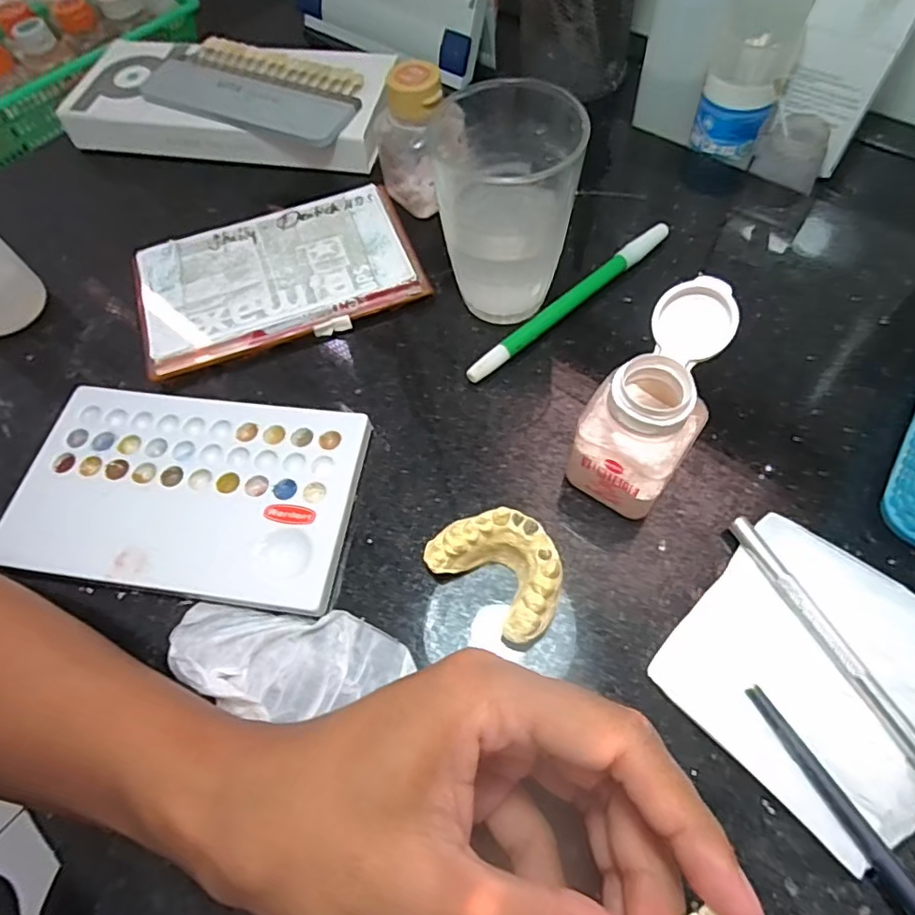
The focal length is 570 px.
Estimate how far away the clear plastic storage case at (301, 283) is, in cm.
31.9
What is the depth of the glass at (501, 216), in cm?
27.4
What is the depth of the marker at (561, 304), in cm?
30.2
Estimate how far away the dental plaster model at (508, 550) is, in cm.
23.0
